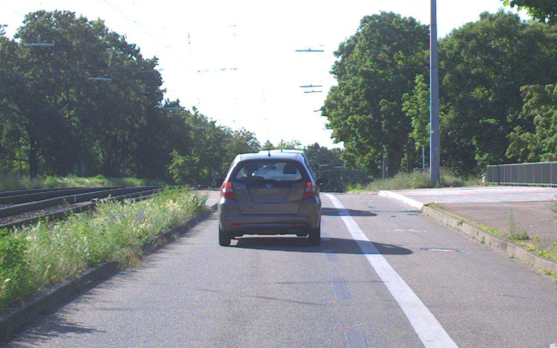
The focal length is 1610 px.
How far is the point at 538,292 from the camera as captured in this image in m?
17.8

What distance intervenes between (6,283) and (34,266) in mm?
876

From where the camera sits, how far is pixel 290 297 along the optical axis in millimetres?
16630

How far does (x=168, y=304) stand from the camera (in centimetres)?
1584

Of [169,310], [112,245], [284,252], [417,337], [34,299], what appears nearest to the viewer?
[417,337]

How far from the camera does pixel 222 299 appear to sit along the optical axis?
16.4m

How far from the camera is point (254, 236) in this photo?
2583 centimetres

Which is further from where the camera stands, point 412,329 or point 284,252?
point 284,252

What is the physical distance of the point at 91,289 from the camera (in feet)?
55.5

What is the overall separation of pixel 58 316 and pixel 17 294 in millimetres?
1261

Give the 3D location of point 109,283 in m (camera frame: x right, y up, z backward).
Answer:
(-1.92, -1.24, -18.45)

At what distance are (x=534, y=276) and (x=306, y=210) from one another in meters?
5.57

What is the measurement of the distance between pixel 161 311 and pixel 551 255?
8.59 meters

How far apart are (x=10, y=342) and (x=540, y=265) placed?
1151cm

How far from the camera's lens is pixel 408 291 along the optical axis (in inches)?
687

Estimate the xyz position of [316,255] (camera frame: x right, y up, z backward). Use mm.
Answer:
(558, -1196, -23866)

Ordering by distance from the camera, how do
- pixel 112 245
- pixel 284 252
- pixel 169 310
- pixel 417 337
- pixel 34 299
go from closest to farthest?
pixel 417 337, pixel 34 299, pixel 169 310, pixel 112 245, pixel 284 252

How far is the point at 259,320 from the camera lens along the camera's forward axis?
14332mm

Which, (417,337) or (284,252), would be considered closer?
(417,337)

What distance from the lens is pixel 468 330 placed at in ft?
45.0

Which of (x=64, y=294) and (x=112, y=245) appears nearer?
(x=64, y=294)

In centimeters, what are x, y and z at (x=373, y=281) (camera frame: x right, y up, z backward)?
(111, -126, -1891)

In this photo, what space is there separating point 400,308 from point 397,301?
27.2 inches
